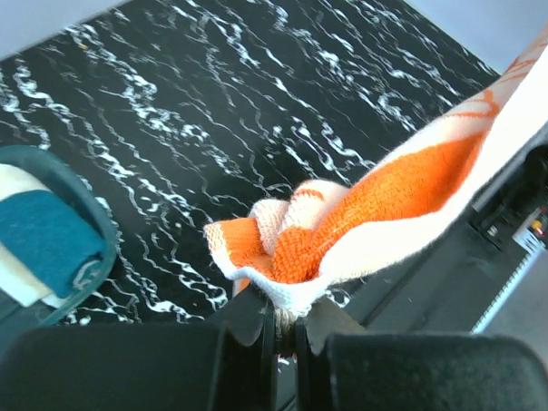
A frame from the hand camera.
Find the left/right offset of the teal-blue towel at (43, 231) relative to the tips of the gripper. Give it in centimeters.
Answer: Left 30.7 cm.
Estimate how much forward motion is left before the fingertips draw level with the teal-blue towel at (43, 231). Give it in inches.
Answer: Roughly 7.3 in.
